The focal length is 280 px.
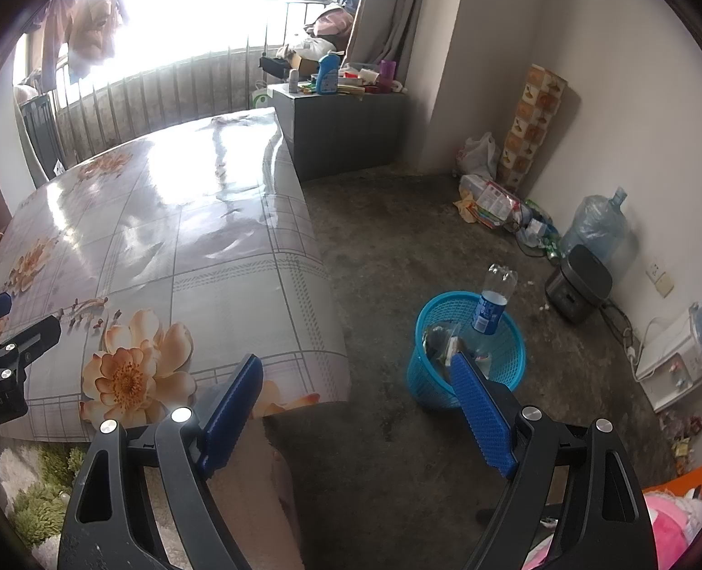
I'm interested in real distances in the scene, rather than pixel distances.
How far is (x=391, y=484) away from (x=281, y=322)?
21.33 inches

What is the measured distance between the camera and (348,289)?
84.6cm

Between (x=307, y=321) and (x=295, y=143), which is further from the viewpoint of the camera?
(x=295, y=143)

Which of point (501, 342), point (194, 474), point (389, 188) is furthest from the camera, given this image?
point (389, 188)

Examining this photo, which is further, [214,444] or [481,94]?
[481,94]

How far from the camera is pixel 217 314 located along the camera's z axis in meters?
0.200

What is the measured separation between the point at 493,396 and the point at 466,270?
0.955 m

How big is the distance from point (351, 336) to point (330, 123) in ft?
2.829

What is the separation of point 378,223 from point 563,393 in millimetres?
920

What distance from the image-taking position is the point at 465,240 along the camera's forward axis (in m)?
1.064

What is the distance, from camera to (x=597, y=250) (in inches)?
33.75

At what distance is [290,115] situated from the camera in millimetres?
943

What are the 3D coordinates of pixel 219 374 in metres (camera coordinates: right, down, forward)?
(-0.090, 0.061, 0.170)

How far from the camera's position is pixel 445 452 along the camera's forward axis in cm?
56.3

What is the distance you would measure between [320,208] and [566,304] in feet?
3.380

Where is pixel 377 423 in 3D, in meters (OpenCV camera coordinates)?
(0.061, 0.329, 0.604)

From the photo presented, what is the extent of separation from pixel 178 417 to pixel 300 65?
175.6 centimetres

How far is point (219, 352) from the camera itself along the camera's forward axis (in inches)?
7.09

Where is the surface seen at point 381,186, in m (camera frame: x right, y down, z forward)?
(0.140, -0.460, 1.242)

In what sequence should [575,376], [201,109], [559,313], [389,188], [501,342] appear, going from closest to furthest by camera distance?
[501,342] < [575,376] < [559,313] < [389,188] < [201,109]

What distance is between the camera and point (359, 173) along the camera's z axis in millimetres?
1296

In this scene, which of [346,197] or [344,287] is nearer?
[344,287]

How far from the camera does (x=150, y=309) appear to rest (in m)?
0.193
